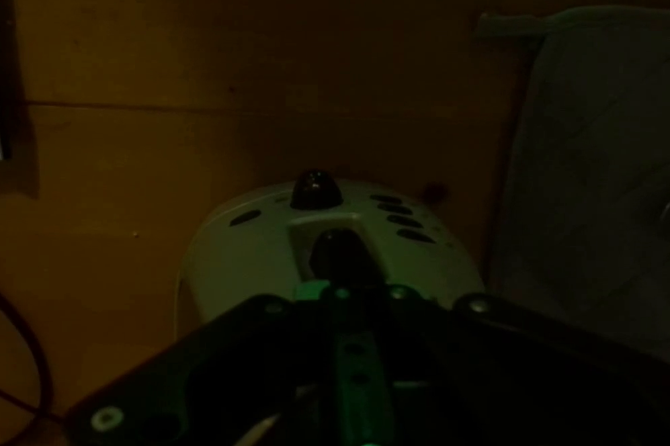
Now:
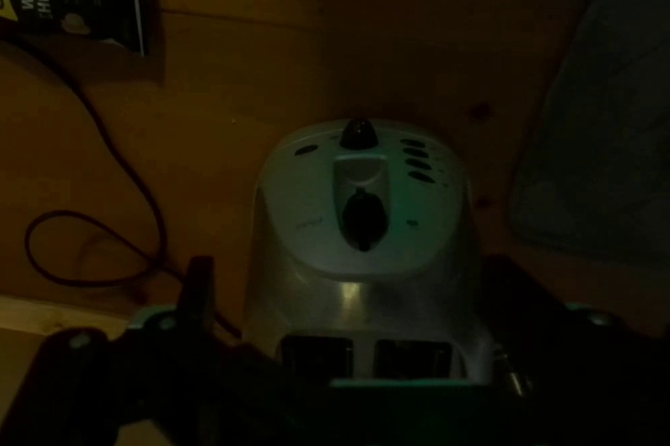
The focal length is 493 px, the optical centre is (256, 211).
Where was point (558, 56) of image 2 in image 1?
[511, 121]
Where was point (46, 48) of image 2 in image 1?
out of view
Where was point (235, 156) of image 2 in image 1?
[142, 278]
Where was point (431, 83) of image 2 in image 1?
[374, 164]
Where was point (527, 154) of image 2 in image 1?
[497, 237]
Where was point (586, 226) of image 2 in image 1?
[579, 316]
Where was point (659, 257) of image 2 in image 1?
[666, 343]
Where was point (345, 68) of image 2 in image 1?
[269, 155]
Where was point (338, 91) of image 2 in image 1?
[264, 183]
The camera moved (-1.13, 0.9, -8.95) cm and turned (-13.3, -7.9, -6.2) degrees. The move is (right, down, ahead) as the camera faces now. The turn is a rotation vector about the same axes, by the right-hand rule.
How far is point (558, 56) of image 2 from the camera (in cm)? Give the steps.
Same point in image 1: (511, 121)
Lens distortion: small
Without the rotation = (511, 121) rotated by (13.3, 7.9, 6.2) degrees = (644, 18)
Disparity in x = 644 − 558 = 86 px
Pixels from centre = 644 − 256 = 388 px
Depth = (focal length × move right − pixels from centre × move ahead) ÷ disparity = (493 × (-1.13) − 388 × (-8.95)) ÷ 86 = (-557.09 − (-3472.6)) ÷ 86 = 2915.51 ÷ 86 = 33.9 cm
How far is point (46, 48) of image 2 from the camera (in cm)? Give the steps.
Same point in image 1: out of view, so can't triangulate
Estimated depth ≈ 38.9 cm
